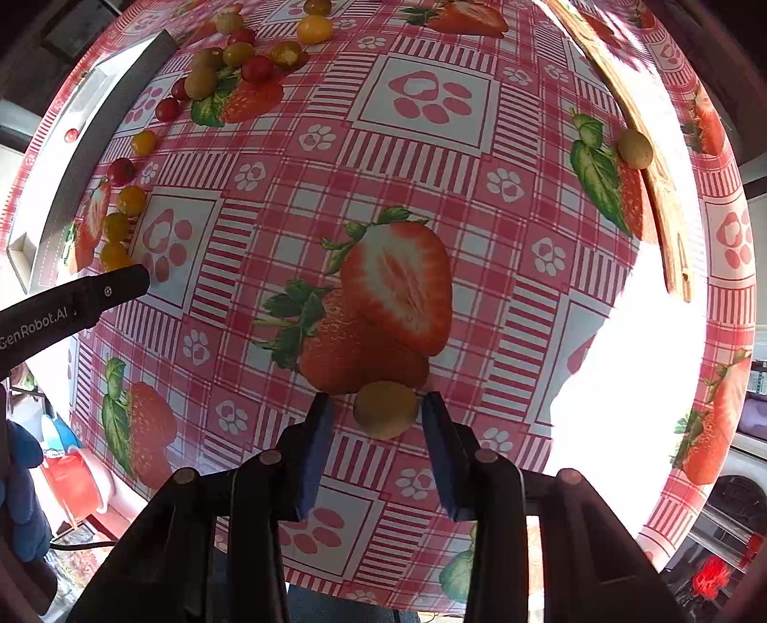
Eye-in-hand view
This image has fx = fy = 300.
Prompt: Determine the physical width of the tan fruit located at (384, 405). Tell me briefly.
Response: About 2.5 cm.

